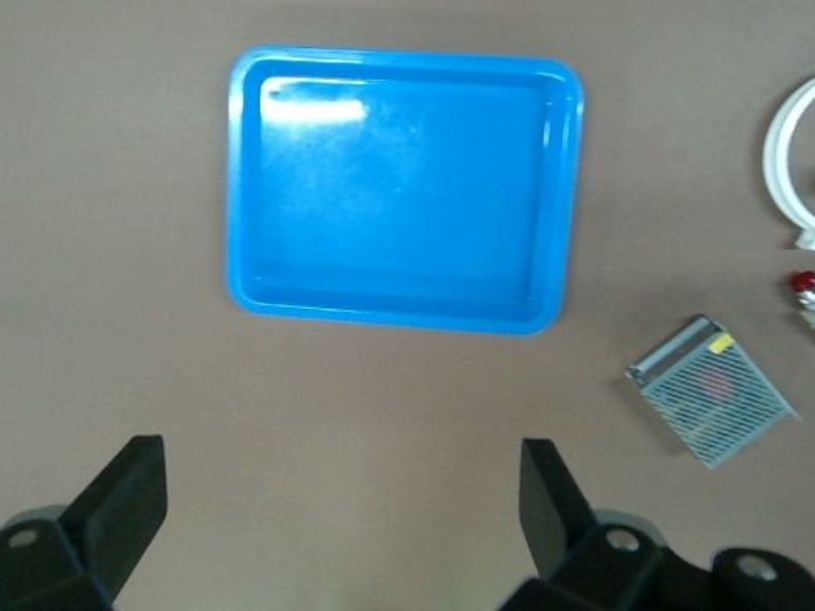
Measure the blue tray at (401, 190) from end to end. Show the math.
Real span ≈ 33.2 cm
Edge pixels: (229, 179), (571, 199)
Span in the image = √((571 − 229)² + (199 − 179)²) = 343 px
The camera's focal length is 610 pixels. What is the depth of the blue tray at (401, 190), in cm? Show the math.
Depth = focal length × real span ÷ span in the image = 610 × 33.2 ÷ 343 = 59.0 cm
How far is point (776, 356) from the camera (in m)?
0.611
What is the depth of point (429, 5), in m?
0.581
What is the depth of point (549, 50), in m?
0.580
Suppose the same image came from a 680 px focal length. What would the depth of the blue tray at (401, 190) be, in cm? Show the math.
Depth = focal length × real span ÷ span in the image = 680 × 33.2 ÷ 343 = 65.8 cm
